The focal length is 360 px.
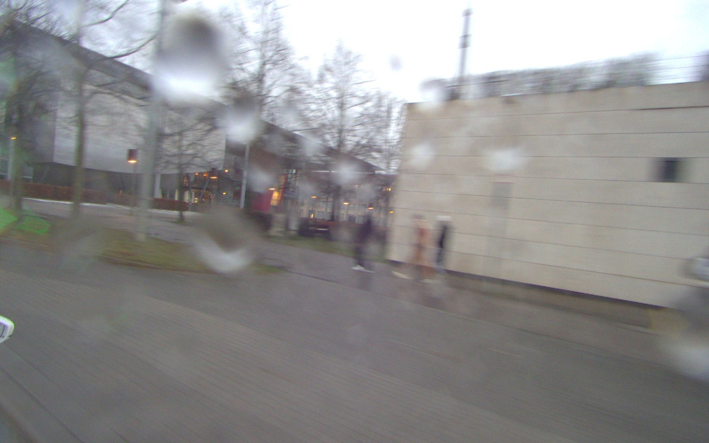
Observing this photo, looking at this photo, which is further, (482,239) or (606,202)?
(482,239)

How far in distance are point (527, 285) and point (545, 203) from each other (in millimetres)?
2345

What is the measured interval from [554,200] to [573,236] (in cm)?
107

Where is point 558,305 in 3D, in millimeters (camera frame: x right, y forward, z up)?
(4619, 8320, -1631)

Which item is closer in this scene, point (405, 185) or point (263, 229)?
point (405, 185)

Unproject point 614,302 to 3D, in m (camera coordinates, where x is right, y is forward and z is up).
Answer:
(6.79, 9.58, -1.81)

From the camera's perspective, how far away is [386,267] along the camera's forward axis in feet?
39.7

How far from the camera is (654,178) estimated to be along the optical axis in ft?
30.5

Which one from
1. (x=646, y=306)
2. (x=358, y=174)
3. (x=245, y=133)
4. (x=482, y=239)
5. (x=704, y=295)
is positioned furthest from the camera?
(x=358, y=174)

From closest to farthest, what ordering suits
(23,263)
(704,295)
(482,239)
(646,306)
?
(23,263), (704,295), (646,306), (482,239)

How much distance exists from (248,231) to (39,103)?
28.4 ft

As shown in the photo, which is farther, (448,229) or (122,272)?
(448,229)

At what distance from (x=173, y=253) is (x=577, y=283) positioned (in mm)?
10682

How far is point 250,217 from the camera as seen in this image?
1744 centimetres

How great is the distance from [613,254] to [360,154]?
15069mm

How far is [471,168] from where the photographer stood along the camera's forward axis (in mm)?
11640

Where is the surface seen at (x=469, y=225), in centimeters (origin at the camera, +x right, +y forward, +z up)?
(360, 1160, 18)

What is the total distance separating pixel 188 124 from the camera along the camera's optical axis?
1728 cm

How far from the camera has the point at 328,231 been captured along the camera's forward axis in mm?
22392

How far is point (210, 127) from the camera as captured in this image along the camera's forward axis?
15831mm

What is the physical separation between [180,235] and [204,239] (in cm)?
107

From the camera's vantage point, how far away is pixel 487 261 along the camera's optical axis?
11.3 meters

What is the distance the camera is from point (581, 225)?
10.0 meters
